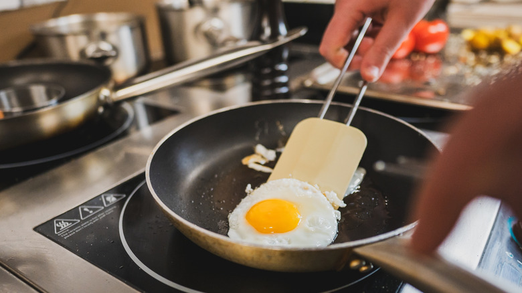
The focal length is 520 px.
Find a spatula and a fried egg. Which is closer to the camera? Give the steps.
Spatula: pixel (326, 144), depth ~ 52.0 cm
Fried egg: pixel (284, 216), depth ~ 46.3 cm
Comparison: 46.3 < 52.0
Answer: fried egg
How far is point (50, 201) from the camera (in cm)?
51.0
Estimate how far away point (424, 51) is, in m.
0.82
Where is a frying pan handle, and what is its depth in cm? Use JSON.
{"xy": [201, 67], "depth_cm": 57.8}
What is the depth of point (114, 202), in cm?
49.7
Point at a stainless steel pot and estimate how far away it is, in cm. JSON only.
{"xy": [98, 41], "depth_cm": 70.5}
